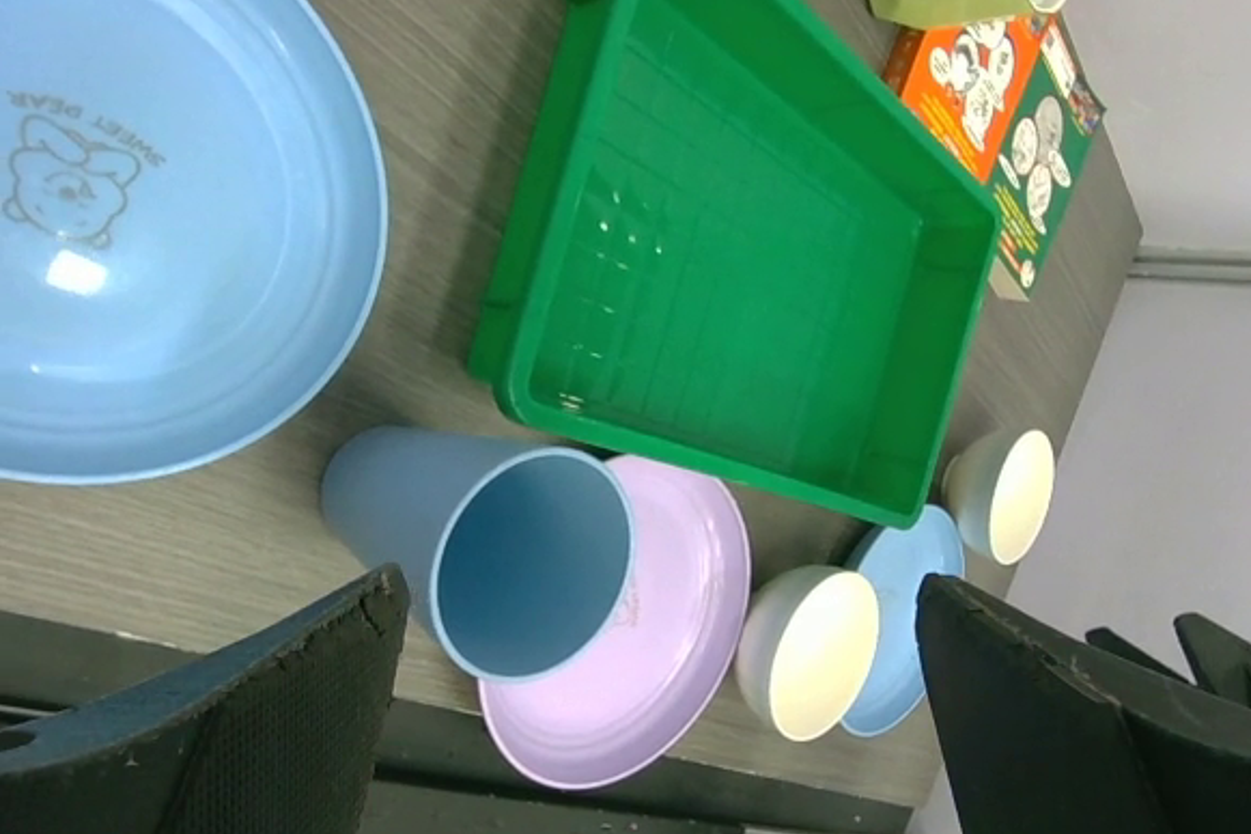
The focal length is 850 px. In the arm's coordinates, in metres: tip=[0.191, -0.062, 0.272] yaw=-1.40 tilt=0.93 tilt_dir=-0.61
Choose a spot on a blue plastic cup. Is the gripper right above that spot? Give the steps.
Blue plastic cup: at (507, 533)
Where the gripper would land: (225, 397)
Error right in the picture ≈ 0.090 m
Error up in the picture ≈ -0.064 m
Picture right, in the arm's axes = (cos(yaw), sin(yaw)) = (cos(-1.40), sin(-1.40)) = (0.170, -0.985)
Picture up, in the arm's axes = (-sin(yaw), cos(yaw)) = (0.985, 0.170)
Move = error right · picture right + error up · picture up = 0.090 · (0.170, -0.985) + (-0.064) · (0.985, 0.170) = (-0.048, -0.100) m
Goal = tip + move = (0.191, -0.062) + (-0.048, -0.100) = (0.143, -0.162) m
Length of the move = √((-0.048)² + (-0.100)²) = 0.111 m
Lined up (within 0.02 m)? 0.111 ≥ 0.02, so no
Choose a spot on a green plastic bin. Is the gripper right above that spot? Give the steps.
Green plastic bin: at (737, 292)
Where the gripper would land: (225, 397)
Error right in the picture ≈ 0.299 m
Error up in the picture ≈ 0.028 m
Picture right, in the arm's axes = (cos(yaw), sin(yaw)) = (cos(-1.40), sin(-1.40)) = (0.170, -0.985)
Picture up, in the arm's axes = (-sin(yaw), cos(yaw)) = (0.985, 0.170)
Move = error right · picture right + error up · picture up = 0.299 · (0.170, -0.985) + 0.028 · (0.985, 0.170) = (0.078, -0.290) m
Goal = tip + move = (0.191, -0.062) + (0.078, -0.290) = (0.269, -0.352) m
Length of the move = √(0.078² + (-0.290)²) = 0.300 m
Lined up (within 0.02 m)? 0.300 ≥ 0.02, so no
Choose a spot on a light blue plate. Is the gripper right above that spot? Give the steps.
Light blue plate: at (192, 177)
Where the gripper would land: (225, 397)
Error right in the picture ≈ 0.003 m
Error up in the picture ≈ 0.081 m
Picture right, in the arm's axes = (cos(yaw), sin(yaw)) = (cos(-1.40), sin(-1.40)) = (0.170, -0.985)
Picture up, in the arm's axes = (-sin(yaw), cos(yaw)) = (0.985, 0.170)
Move = error right · picture right + error up · picture up = 0.003 · (0.170, -0.985) + 0.081 · (0.985, 0.170) = (0.080, 0.011) m
Goal = tip + move = (0.191, -0.062) + (0.080, 0.011) = (0.271, -0.051) m
Length of the move = √(0.080² + 0.011²) = 0.081 m
Lined up (within 0.02 m)? 0.081 ≥ 0.02, so no
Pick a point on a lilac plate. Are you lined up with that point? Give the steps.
Lilac plate: at (597, 718)
Where the gripper would land: (225, 397)
Error right in the picture ≈ 0.183 m
Error up in the picture ≈ -0.220 m
Picture right, in the arm's axes = (cos(yaw), sin(yaw)) = (cos(-1.40), sin(-1.40)) = (0.170, -0.985)
Picture up, in the arm's axes = (-sin(yaw), cos(yaw)) = (0.985, 0.170)
Move = error right · picture right + error up · picture up = 0.183 · (0.170, -0.985) + (-0.220) · (0.985, 0.170) = (-0.186, -0.218) m
Goal = tip + move = (0.191, -0.062) + (-0.186, -0.218) = (0.005, -0.280) m
Length of the move = √((-0.186)² + (-0.218)²) = 0.287 m
Lined up (within 0.02 m)? 0.287 ≥ 0.02, so no
